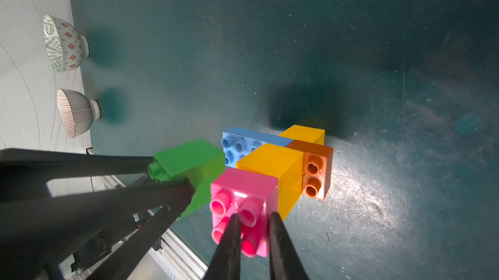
Getting the fingertips onto the blue brick near <241, 140> requires moving 0.3 inches to the left, 0.0 inches up and 2.9 inches forward.
Getting the fingertips onto the pink brick near <243, 191> requires moving 0.1 inches to the left, 0.7 inches up and 0.2 inches forward.
Getting the fingertips onto the yellow brick near <275, 160> requires moving 0.6 inches to the right, 0.5 inches up and 1.3 inches forward.
